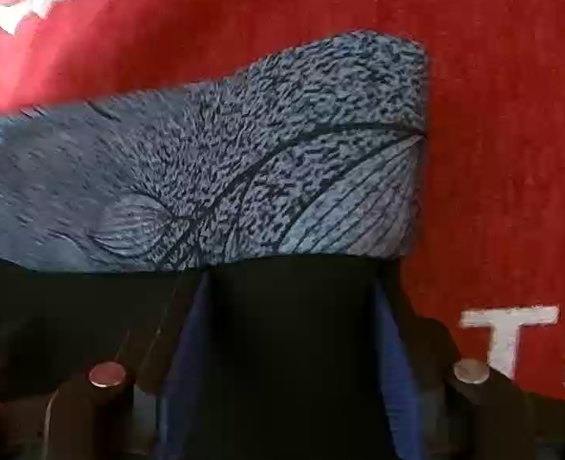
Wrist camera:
### In terms of distance from the camera, does the pants at pixel <298, 412> exceed the spot at pixel <430, 328>? Return a boolean.
True

### Which is at less depth: the spot at pixel <188, 168> or the spot at pixel <383, 131>? Use a full sentence.
Of the spot at pixel <188, 168> and the spot at pixel <383, 131>, the one in front from the camera's view is the spot at pixel <383, 131>.

### How far away does the waistband at pixel <235, 168> sit from the point where this was shot? Use a full sentence.
Along the camera's viewing axis, the waistband at pixel <235, 168> is 5.0 inches out.

### Roughly how far is the pants at pixel <298, 412> from the waistband at pixel <235, 168> in the actual scene? Use a full sentence.
The real-world distance between the pants at pixel <298, 412> and the waistband at pixel <235, 168> is approximately 2.6 inches.

### please estimate depth for the spot at pixel <520, 293>
Use a full sentence.
Relative to the camera, the spot at pixel <520, 293> sits at a depth of 5.2 inches.

### Depth order question: does the spot at pixel <415, 296> come after the spot at pixel <334, 350> going away from the camera? Return a boolean.
True

### Estimate depth: the spot at pixel <437, 236>. Use a full sentence.
The spot at pixel <437, 236> has a depth from the camera of 5.7 inches.

